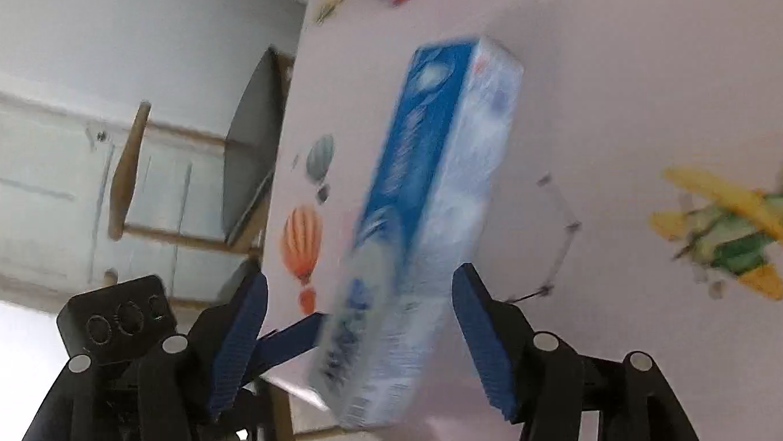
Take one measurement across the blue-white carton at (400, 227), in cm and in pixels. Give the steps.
Real span: about 5.4 cm
Endpoints: (361, 214), (471, 251)
Apparent span = sqrt((471 - 361)^2 + (251 - 214)^2) = 116 px
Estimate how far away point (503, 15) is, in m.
0.164
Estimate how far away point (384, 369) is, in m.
0.144
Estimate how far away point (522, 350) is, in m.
0.071
